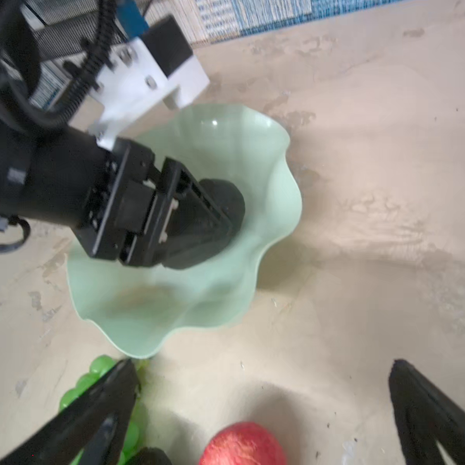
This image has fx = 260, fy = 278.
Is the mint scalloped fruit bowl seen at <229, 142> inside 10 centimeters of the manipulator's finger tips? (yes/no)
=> No.
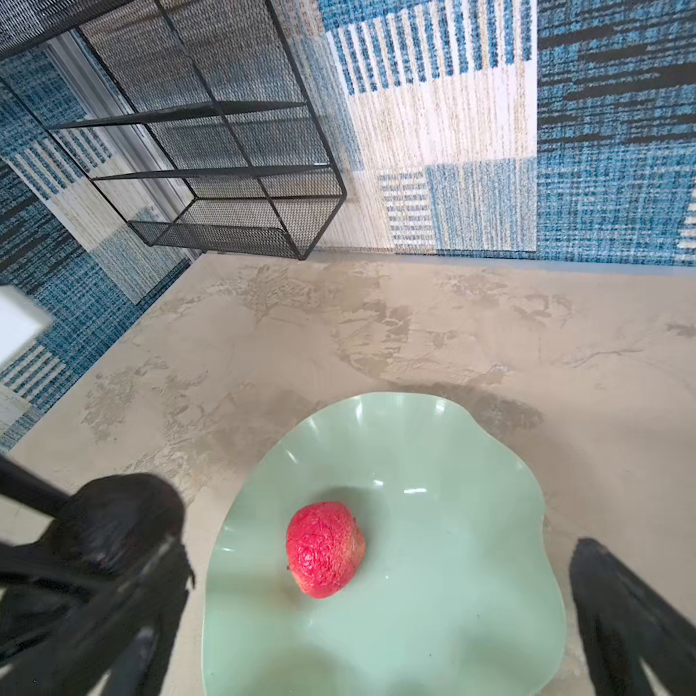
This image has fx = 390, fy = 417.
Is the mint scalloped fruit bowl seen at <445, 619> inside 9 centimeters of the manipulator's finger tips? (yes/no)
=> No.
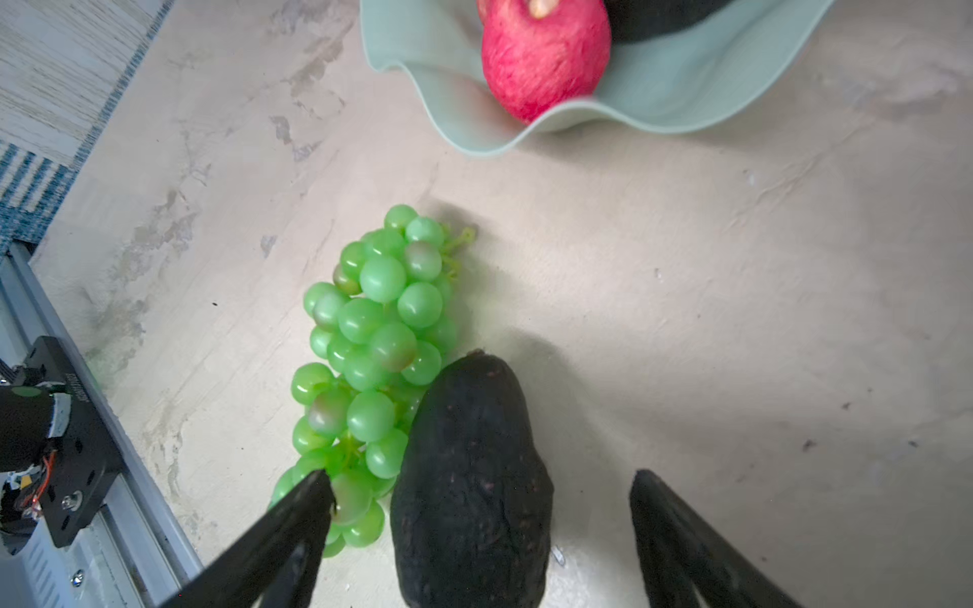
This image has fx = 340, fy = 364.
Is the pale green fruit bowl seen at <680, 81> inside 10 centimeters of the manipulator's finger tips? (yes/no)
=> No.
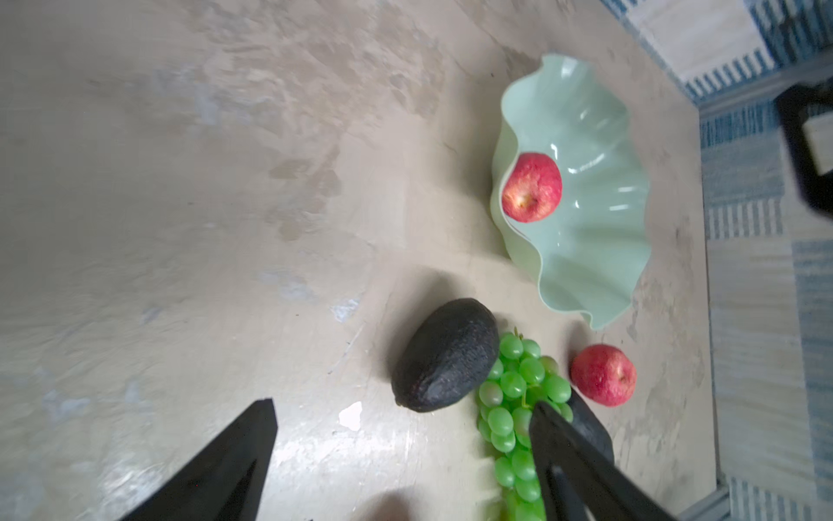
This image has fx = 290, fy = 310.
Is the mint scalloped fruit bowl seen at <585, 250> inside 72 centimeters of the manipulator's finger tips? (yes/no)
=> Yes.
